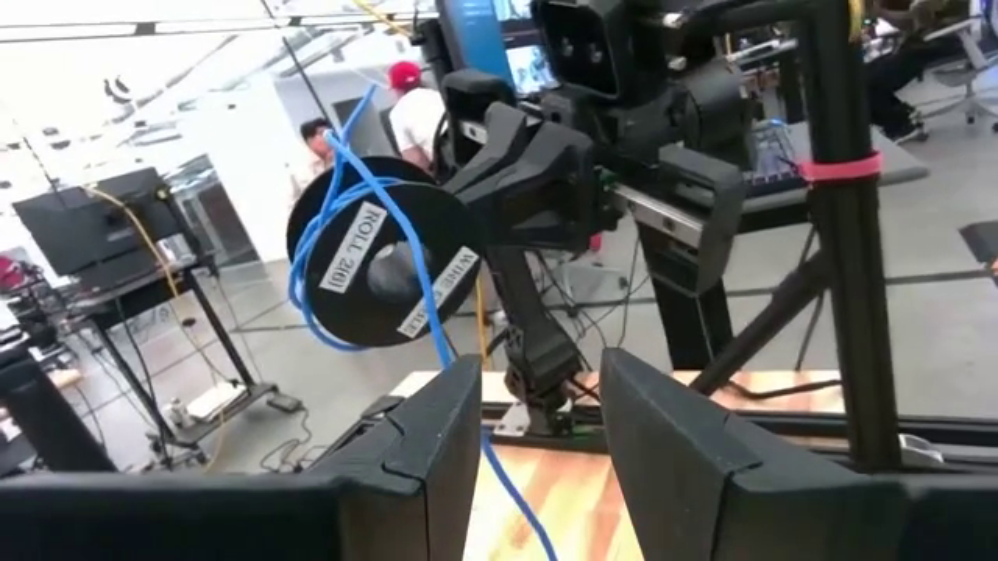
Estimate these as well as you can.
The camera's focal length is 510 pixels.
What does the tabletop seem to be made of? Wood
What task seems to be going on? Winding blue cable on a spool
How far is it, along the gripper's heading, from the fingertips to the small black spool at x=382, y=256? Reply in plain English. Around 7.7 cm forward.
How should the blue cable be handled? Gently, avoiding kinks and tangles
